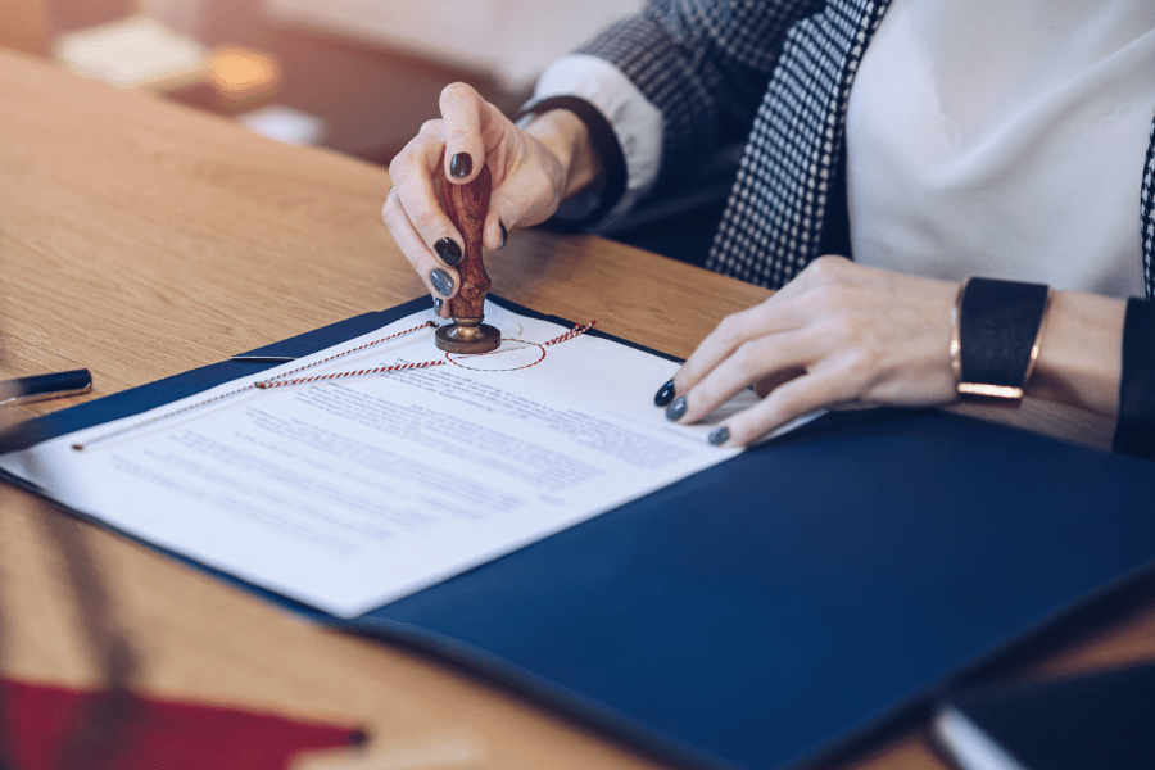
Test: the white shirt cuff at [620, 117] width greater than 5 in? Yes or no?
No
